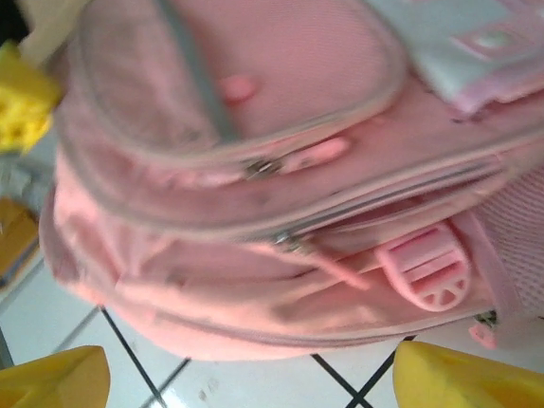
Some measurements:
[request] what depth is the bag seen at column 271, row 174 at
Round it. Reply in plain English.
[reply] It's 16 cm away.
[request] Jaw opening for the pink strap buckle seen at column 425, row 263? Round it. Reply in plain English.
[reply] I'd put it at 3 cm.
